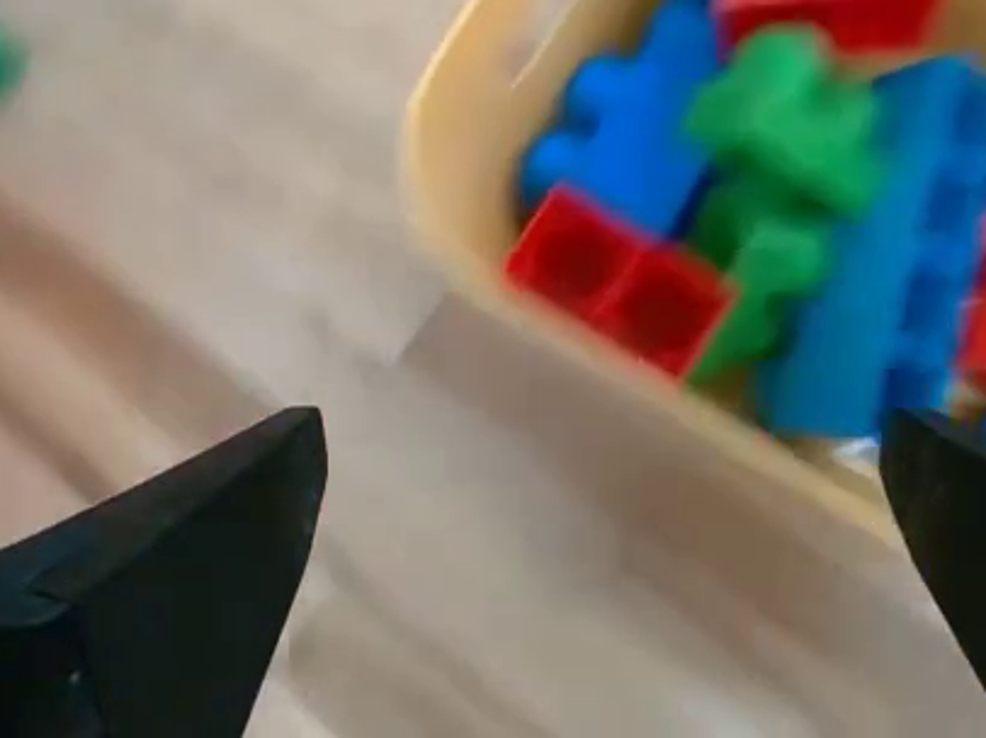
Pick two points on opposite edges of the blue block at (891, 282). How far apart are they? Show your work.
True span ≈ 12.9 cm
Edges: (831, 434), (978, 67)
Span in the image = √((978 − 831)² + (434 − 67)²) = 395 px
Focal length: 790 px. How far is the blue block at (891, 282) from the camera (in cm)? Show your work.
Depth = focal length × true span / span in the image = 790 × 12.9 / 395 = 25.8 cm
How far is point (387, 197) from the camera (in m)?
0.351
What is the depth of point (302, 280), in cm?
35.1
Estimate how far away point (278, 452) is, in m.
0.091
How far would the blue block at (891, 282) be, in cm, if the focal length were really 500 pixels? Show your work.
Depth = focal length × true span / span in the image = 500 × 12.9 / 395 = 16.3 cm
